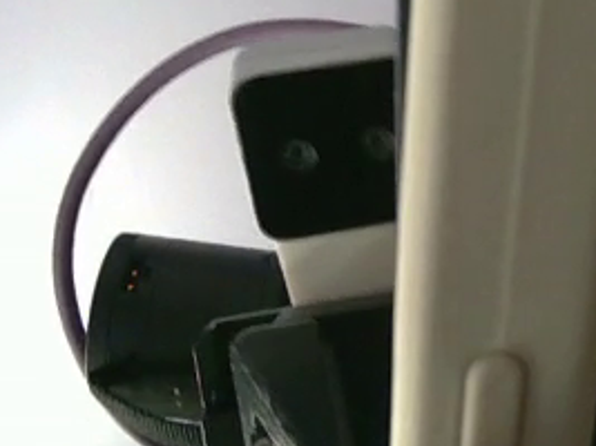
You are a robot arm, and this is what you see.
I'd like the distance from the camera to point column 213, row 295.
(a) 48 centimetres (b) 29 centimetres
b
How far away does point column 333, row 161 sit from the point where this was shot?
(a) 34 centimetres (b) 20 centimetres
b
How far is point column 333, row 161 from point column 159, row 134?
(a) 22 centimetres (b) 36 centimetres (c) 56 centimetres
c
I need to know which of point column 380, row 170 and point column 172, row 217 is farther from the camera.
(a) point column 380, row 170 (b) point column 172, row 217
b
Which is the far one, point column 159, row 134 or point column 148, row 389?
(a) point column 159, row 134 (b) point column 148, row 389
a
how far between point column 213, row 295 and point column 148, row 389
(a) 2 centimetres (b) 4 centimetres
b
Tell me the distance from the viewpoint to point column 210, row 79.
(a) 73 centimetres (b) 38 centimetres (c) 138 centimetres (d) 262 centimetres
a
